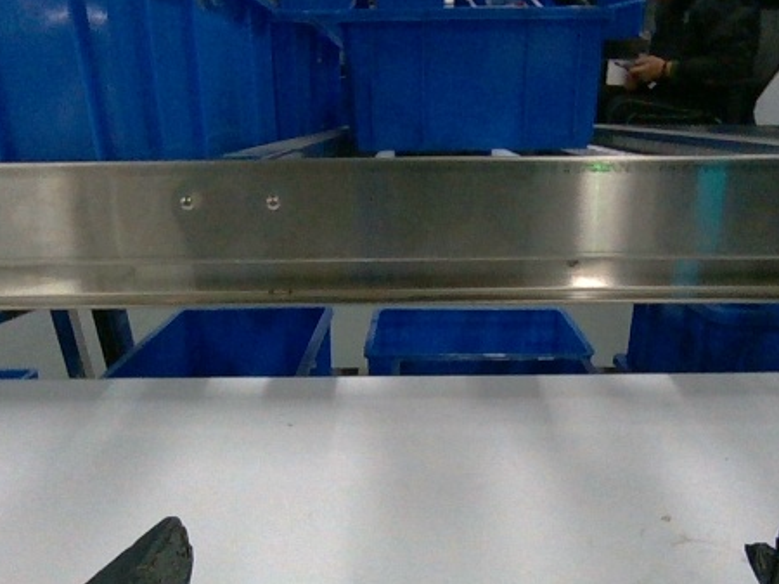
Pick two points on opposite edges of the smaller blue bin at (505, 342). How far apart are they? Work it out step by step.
Real size ≈ 39.8 cm
Edge pixels: (366, 342), (587, 342)
Size in pixels = 587 − 366 = 221 px
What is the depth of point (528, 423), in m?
0.509
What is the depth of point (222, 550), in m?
0.398
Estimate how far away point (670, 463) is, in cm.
46.9
